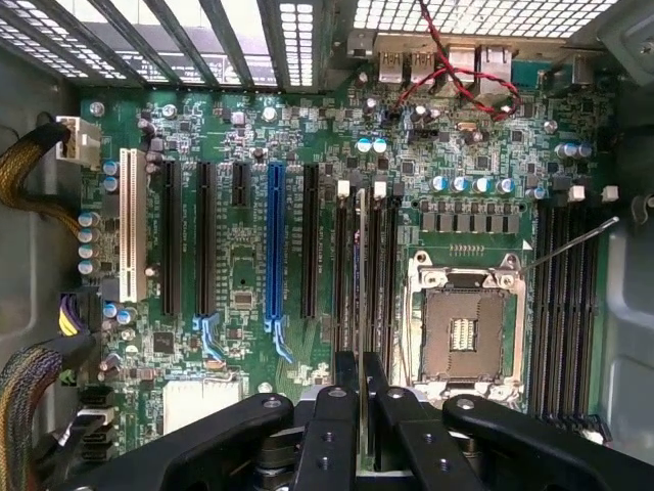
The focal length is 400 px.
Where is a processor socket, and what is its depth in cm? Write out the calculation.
Position in the image: (462, 332)
Edge pixels: (402, 327), (523, 330)
Size in pixels = sqrt((523 - 402)**2 + (330 - 327)**2) = 121 px
Physical size ~ 7.7 cm
Depth = focal length * physical size / size in pixels = 400 * 7.7 / 121 = 25.5 cm
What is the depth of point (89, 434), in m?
0.225
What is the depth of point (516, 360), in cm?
25.0
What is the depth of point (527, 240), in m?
0.247
